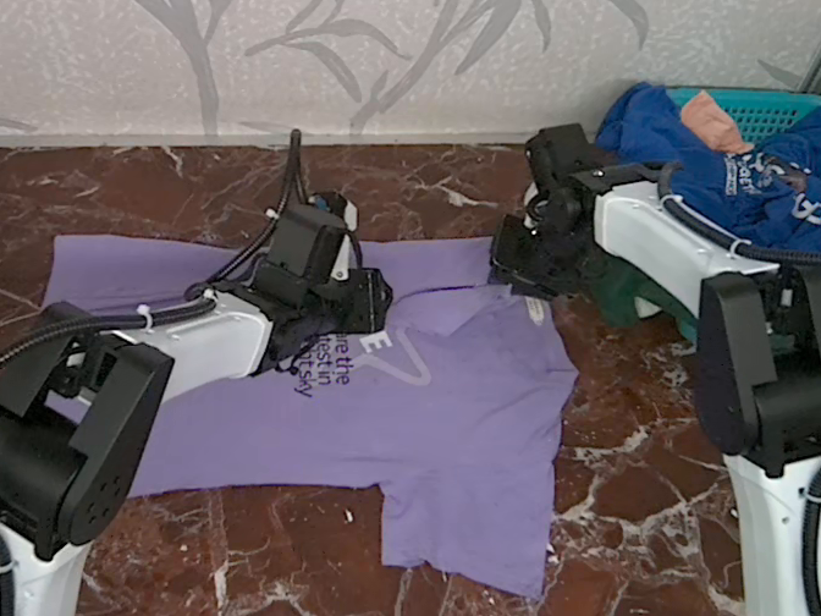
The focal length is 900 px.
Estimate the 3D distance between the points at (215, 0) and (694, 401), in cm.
73.5
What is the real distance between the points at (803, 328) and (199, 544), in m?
0.58
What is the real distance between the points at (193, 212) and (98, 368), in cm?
58.6
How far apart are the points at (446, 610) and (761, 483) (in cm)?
34.8
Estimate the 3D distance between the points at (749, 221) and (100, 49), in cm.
83.1
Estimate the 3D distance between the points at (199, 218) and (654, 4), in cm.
63.5
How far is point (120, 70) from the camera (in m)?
1.20
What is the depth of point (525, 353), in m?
1.02
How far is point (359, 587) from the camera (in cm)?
86.1
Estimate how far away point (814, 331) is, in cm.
61.6
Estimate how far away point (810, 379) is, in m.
0.61
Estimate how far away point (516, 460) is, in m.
0.94
